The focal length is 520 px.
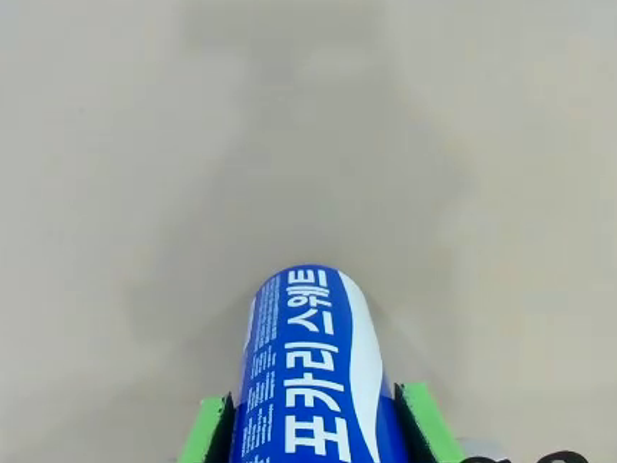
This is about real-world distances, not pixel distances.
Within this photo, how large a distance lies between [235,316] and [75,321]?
75 millimetres

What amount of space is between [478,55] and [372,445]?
175 mm

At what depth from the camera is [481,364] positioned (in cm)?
24.4

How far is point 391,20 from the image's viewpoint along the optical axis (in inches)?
8.13

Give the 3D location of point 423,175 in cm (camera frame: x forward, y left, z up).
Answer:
(22.1, -5.0, 2.5)

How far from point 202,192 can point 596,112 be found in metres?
0.190

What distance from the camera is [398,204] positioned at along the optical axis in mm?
223

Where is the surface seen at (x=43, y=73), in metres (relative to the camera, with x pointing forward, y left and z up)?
(0.196, 0.113, 0.069)

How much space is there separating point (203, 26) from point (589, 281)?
0.221 metres

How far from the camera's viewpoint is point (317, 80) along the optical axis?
209 millimetres

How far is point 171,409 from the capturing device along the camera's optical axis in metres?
0.232

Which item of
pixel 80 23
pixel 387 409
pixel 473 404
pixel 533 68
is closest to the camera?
pixel 387 409

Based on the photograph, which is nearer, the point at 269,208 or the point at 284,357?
the point at 284,357

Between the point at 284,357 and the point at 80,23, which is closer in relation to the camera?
the point at 284,357

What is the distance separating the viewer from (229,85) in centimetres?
20.6

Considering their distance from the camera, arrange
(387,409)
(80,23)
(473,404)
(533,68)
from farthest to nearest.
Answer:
(473,404), (533,68), (80,23), (387,409)

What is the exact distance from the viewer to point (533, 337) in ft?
0.801

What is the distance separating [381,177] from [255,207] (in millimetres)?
55

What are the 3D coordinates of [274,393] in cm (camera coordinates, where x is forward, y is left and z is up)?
(12.1, 0.8, -3.9)

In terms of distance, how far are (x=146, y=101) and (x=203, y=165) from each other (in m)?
0.036

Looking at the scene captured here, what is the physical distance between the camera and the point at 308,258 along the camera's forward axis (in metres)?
0.224

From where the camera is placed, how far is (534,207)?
0.230 m
